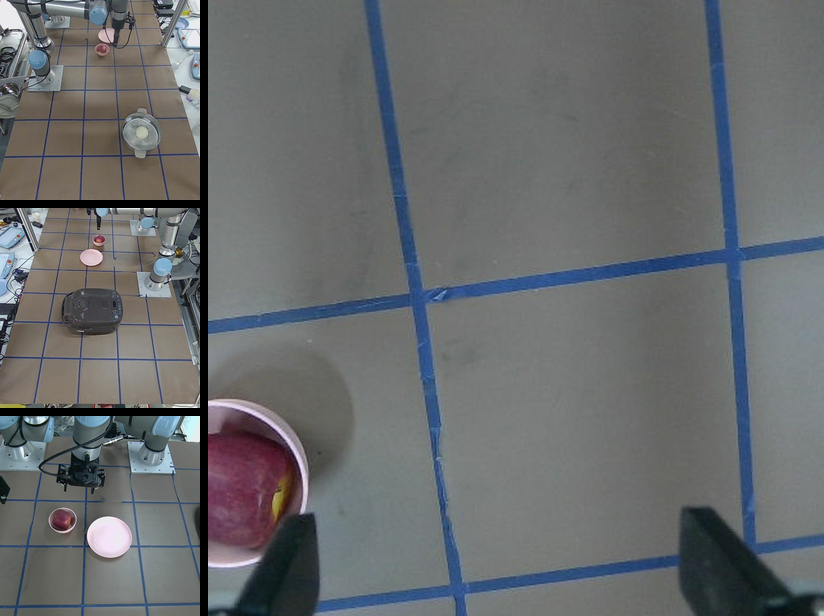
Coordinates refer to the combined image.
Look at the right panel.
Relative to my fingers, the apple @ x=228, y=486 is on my left.
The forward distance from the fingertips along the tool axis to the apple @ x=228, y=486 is 21.9 cm.
